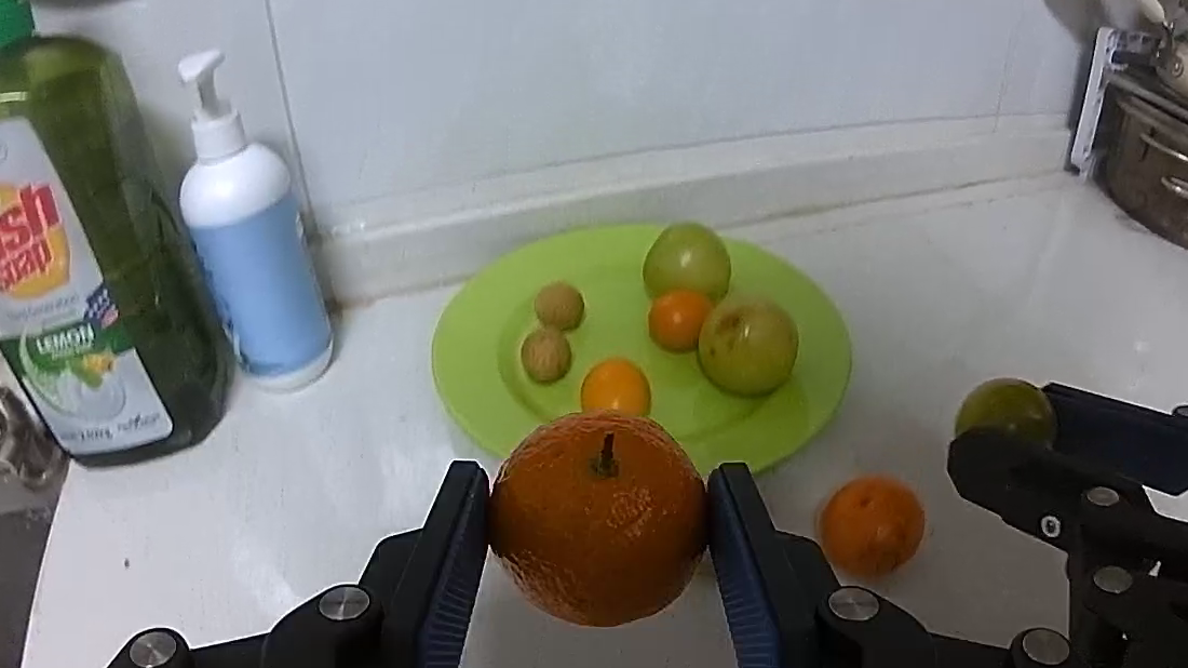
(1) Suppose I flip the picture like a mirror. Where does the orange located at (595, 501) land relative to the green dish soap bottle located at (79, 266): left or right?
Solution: left
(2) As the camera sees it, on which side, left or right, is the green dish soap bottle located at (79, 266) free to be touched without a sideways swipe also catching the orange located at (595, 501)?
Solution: left
